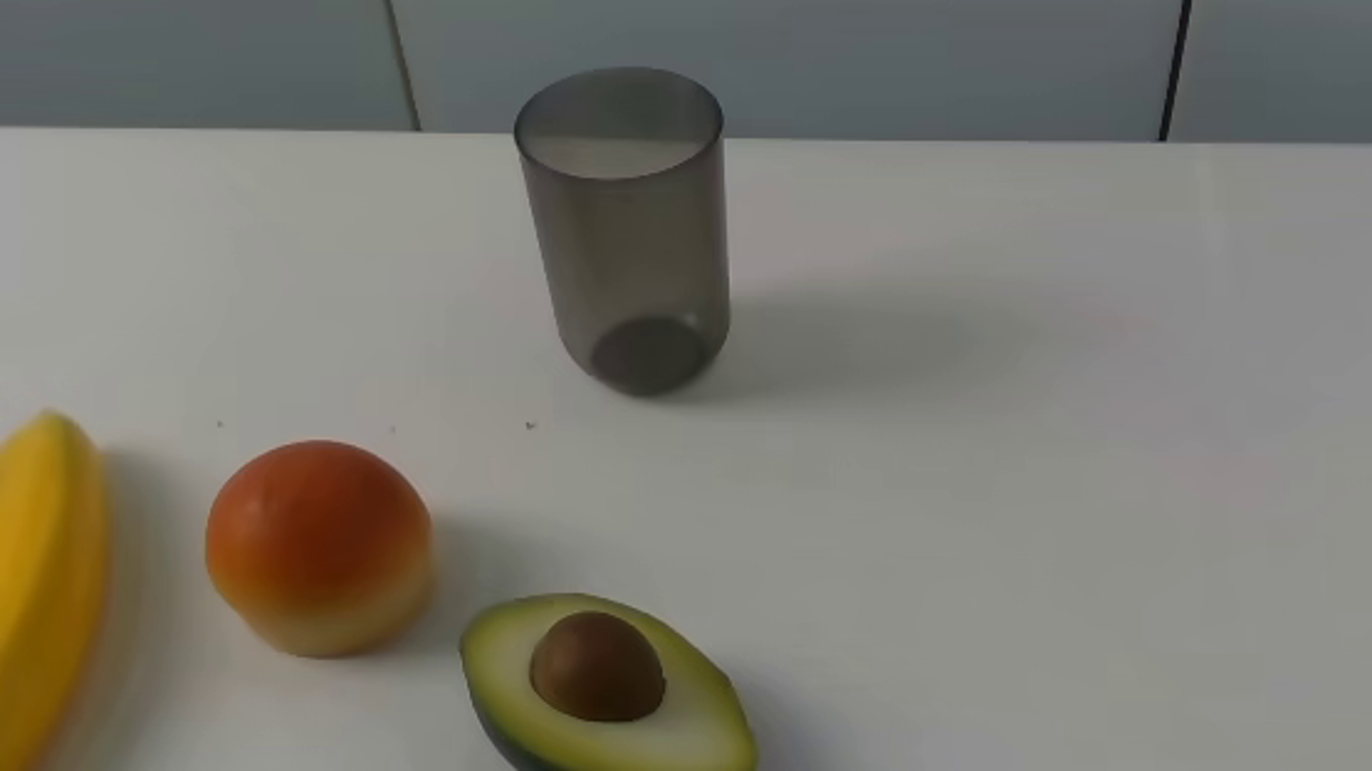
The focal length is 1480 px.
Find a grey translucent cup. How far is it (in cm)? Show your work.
Pixel: (624, 228)
Edge pixels: (617, 70), (628, 394)
Span in pixels = sqrt((628 - 617)^2 + (394 - 70)^2) = 324 px
Real span: about 11.5 cm
Distance from the camera = focal length * real span / span in pixels = 1480 * 11.5 / 324 = 52.5 cm
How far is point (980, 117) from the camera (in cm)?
81.9
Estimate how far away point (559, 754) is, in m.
0.40
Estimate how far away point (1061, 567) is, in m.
0.49
